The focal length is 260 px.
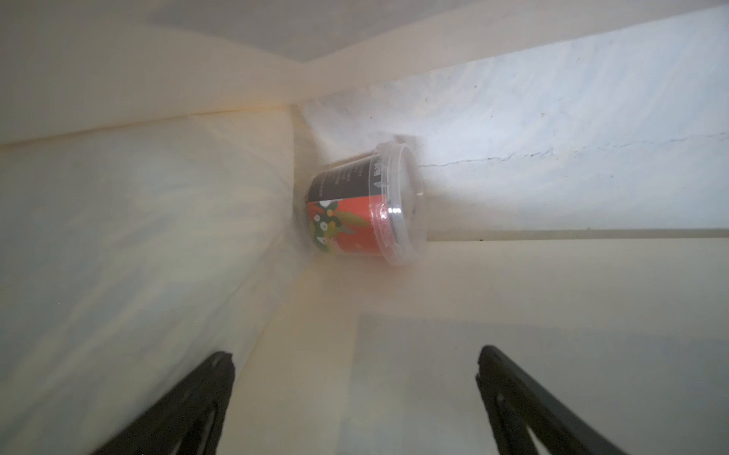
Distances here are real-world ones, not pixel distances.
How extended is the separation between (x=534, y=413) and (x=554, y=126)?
147 mm

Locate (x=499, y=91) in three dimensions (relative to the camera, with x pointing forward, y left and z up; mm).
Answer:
(149, -83, 71)

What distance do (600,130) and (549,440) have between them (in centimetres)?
15.6

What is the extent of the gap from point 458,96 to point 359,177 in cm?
7.7

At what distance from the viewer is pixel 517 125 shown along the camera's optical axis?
6.16 inches

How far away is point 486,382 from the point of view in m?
0.092

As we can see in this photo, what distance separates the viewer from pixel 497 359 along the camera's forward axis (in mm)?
85

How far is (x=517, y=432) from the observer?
0.262ft

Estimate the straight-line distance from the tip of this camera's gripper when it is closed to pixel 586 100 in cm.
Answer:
17.2

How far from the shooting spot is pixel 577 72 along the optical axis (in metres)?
0.132

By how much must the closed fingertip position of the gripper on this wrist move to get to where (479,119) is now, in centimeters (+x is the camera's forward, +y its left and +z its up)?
(6.7, -7.7, 11.1)

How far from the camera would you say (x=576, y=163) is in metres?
0.157

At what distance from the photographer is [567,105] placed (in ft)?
0.465

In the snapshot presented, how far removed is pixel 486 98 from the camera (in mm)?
154

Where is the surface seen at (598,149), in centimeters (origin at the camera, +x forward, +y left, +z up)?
(14.9, -14.2, 3.9)

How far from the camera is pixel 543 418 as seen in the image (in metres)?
0.065

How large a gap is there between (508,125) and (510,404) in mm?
143

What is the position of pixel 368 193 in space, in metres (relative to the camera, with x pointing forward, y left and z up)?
(0.169, -0.008, 0.017)

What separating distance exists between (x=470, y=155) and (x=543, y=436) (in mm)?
150
